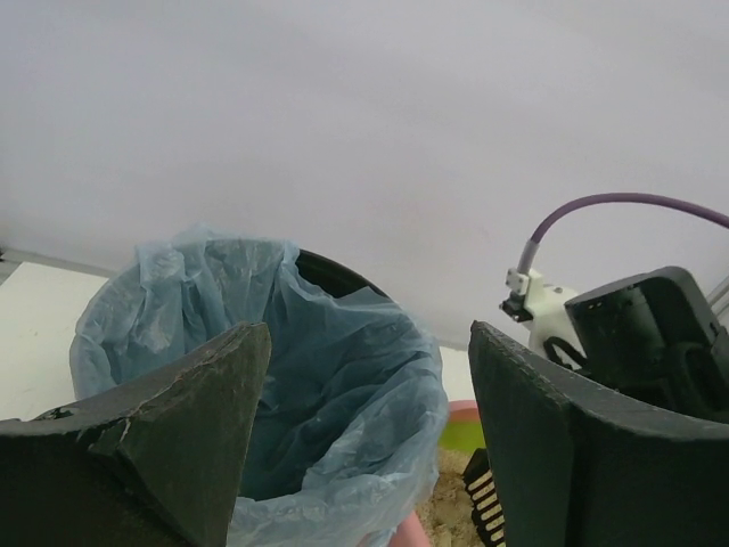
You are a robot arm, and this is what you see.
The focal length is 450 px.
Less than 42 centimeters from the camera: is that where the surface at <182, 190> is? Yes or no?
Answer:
No
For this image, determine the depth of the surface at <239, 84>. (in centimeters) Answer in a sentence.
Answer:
From the look of it, the surface at <239, 84> is 54.1 centimeters from the camera.
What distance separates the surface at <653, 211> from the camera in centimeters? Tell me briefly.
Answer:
The depth of the surface at <653, 211> is 68.9 centimeters.
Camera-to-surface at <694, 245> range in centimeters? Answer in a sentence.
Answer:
The distance from the camera to the surface at <694, 245> is 73.7 centimeters.
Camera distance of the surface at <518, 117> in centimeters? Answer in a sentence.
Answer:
Along the camera's viewing axis, the surface at <518, 117> is 58.6 centimeters out.
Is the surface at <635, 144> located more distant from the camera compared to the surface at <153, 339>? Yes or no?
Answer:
Yes
